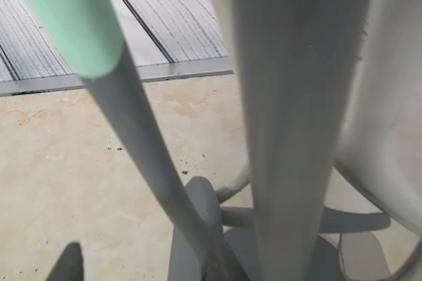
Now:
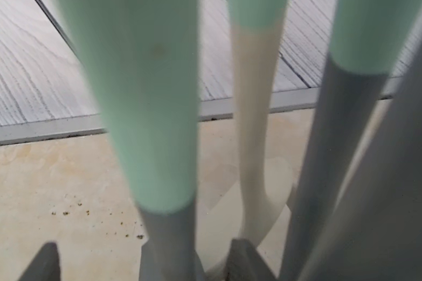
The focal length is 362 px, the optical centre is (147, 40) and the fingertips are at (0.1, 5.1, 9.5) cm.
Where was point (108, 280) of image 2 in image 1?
[154, 206]
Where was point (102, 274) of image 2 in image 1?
[149, 201]
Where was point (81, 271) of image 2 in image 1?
[131, 196]
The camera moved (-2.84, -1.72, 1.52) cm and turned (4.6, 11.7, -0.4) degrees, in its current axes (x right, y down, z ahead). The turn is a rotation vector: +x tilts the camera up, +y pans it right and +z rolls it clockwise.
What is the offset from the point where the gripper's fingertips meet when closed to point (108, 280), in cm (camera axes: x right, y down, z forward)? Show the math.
In image 1: (154, 206)
Lens distortion: small, but non-square pixels can throw off triangulation
Depth by eye ~ 30.7 cm
Right of the camera ~ -3.4 cm
Down from the camera ~ 18.9 cm
From the fingertips = (right, down, depth) - fingertips = (-3.4, 18.9, 30.7) - (0.1, 5.1, 9.5) = (-3.5, 13.8, 21.2) cm
Between the fingers? no
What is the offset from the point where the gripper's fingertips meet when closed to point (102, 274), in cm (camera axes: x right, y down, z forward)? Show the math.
In image 1: (149, 201)
Lens distortion: small, but non-square pixels can throw off triangulation
Depth by eye ~ 31.0 cm
Right of the camera ~ -3.9 cm
Down from the camera ~ 18.6 cm
From the fingertips = (right, down, depth) - fingertips = (-3.9, 18.6, 31.0) - (0.1, 5.1, 9.5) = (-4.0, 13.5, 21.5) cm
Between the fingers? no
